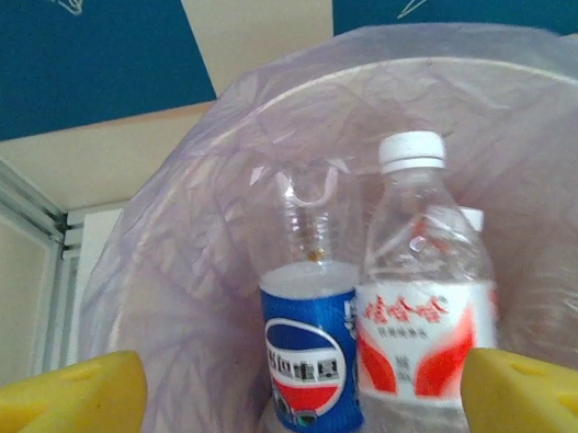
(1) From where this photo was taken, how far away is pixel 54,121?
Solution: I'd say 17.2 inches.
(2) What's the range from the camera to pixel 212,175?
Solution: Depth: 8.4 inches.
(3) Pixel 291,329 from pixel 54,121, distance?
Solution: Close to 14.2 inches.
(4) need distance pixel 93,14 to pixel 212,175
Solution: Best guess: 9.0 inches.
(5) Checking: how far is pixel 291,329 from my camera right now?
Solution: That's 8.5 inches.
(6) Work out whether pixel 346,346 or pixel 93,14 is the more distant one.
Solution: Pixel 93,14 is further away.
